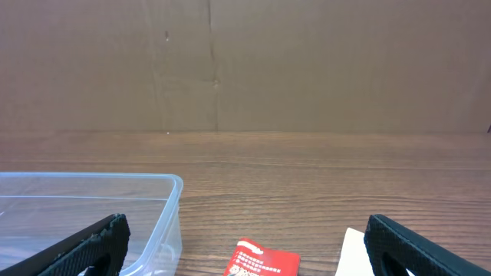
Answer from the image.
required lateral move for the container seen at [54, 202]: Left
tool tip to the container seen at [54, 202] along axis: 176 millimetres
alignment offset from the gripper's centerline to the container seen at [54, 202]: 241 millimetres to the left, 135 millimetres down
